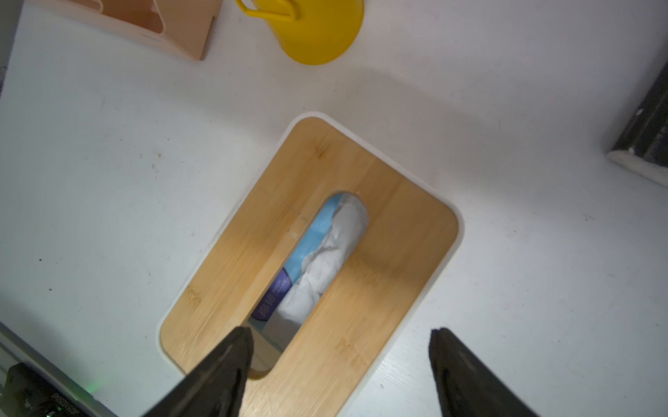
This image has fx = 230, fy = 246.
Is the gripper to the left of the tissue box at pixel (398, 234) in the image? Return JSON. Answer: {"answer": true}
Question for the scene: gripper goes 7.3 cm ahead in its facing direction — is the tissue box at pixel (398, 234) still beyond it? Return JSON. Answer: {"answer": false}
